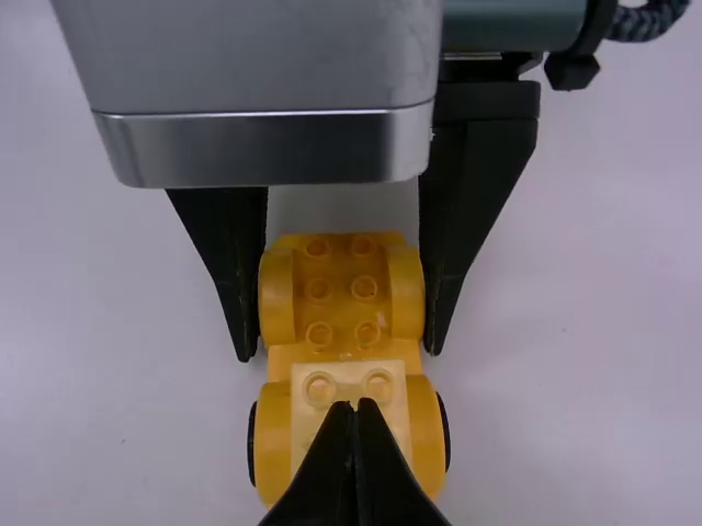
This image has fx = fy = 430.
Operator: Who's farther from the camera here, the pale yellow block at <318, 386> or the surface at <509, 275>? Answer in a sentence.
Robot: Comparing the surface at <509, 275> and the pale yellow block at <318, 386>, the more distant object is the surface at <509, 275>.
